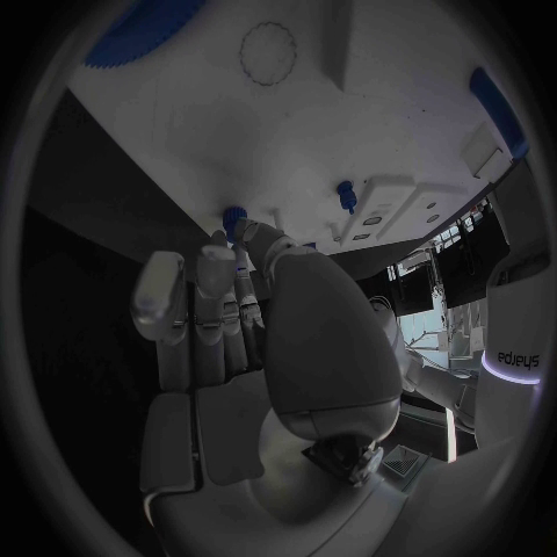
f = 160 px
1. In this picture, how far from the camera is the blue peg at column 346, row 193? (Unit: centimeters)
11.3
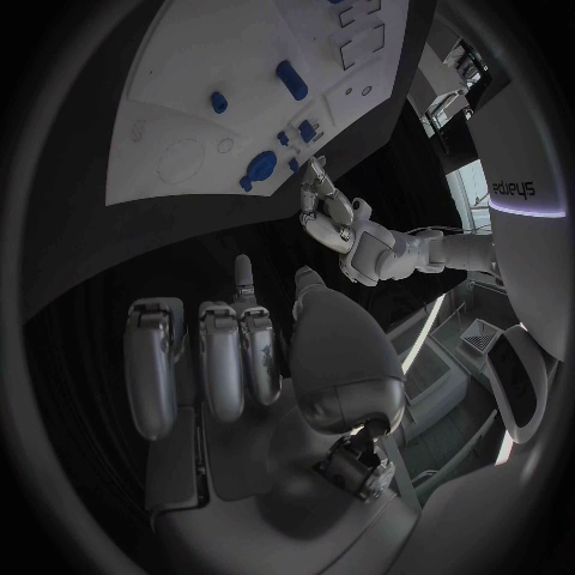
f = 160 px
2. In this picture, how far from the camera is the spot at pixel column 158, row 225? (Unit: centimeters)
22.3
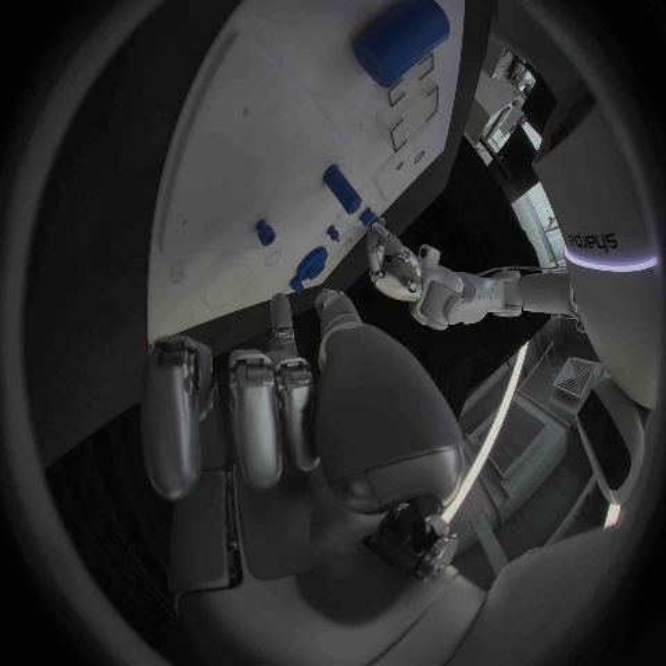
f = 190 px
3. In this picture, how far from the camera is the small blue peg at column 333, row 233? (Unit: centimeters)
26.1
